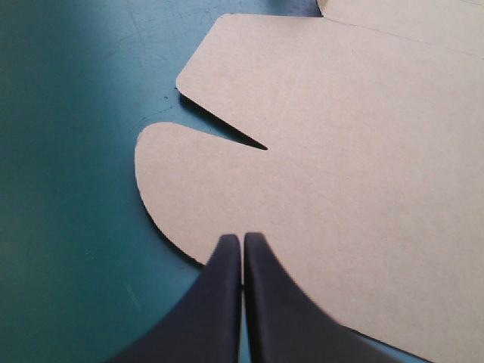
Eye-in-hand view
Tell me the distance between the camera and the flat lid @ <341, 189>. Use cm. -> Its depth is about 24.5 centimeters.
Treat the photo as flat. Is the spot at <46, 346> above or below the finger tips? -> In the photo, the spot at <46, 346> is below the finger tips.
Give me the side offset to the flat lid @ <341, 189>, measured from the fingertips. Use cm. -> About 6.6 centimeters to the right.
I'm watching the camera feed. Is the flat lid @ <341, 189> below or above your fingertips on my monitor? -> In the camera image, the flat lid @ <341, 189> is above the fingertips.
